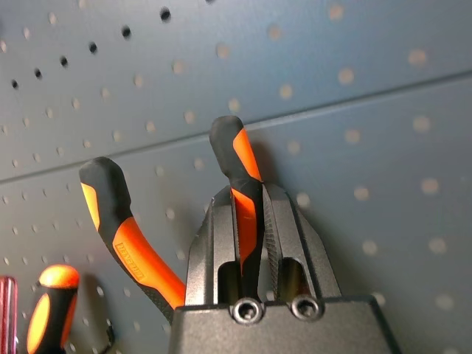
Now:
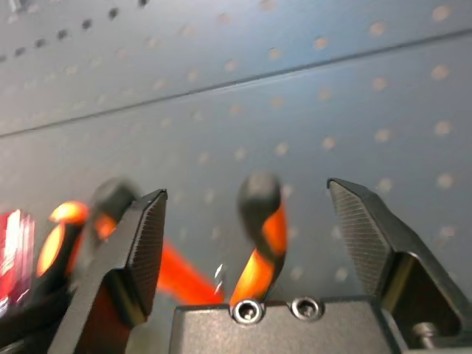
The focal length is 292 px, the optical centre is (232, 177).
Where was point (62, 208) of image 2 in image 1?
[49, 272]
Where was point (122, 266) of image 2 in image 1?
on the gripper
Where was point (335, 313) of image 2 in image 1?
on the gripper
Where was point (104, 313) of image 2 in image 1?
on the gripper
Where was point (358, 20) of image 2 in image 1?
[390, 47]
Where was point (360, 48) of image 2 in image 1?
[395, 81]
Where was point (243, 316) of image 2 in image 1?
on the gripper
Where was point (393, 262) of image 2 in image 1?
on the gripper
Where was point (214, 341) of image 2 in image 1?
on the gripper
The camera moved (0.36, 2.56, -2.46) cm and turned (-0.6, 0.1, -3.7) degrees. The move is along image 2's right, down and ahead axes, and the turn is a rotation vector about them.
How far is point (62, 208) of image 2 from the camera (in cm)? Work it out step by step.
In image 1: (49, 272)
Lens distortion: small
Without the rotation = (49, 272) rotated by (0.6, -0.1, 3.7) degrees = (43, 257)
Disparity in y = 257 - 208 = 49 px
Pixels from centre = 257 - 177 = 80 px
Depth = (focal length × move down - pixels from centre × move ahead) / disparity = (292 × 2.56 - 80 × (-2.46)) / 49 = (747.52 - (-196.8)) / 49 = 944.32 / 49 = 19.3 cm
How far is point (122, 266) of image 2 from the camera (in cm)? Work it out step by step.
In image 1: it moves with the camera, so can't triangulate
Depth ≈ 8.1 cm
